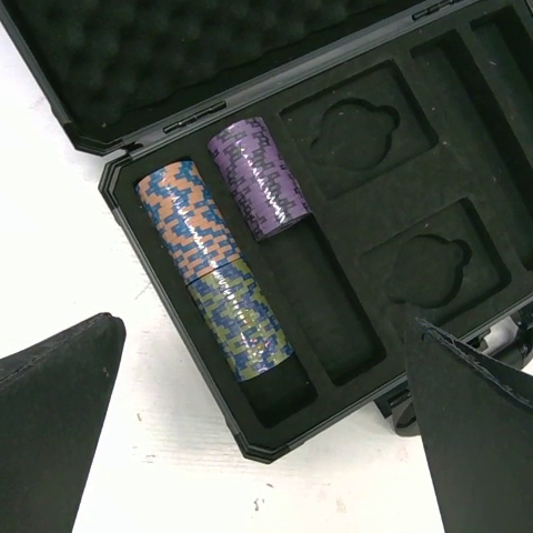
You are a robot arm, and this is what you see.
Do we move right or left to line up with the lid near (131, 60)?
left
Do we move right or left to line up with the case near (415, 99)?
right
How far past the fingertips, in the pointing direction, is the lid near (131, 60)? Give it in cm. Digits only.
19.5
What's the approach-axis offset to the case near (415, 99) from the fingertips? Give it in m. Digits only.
0.216
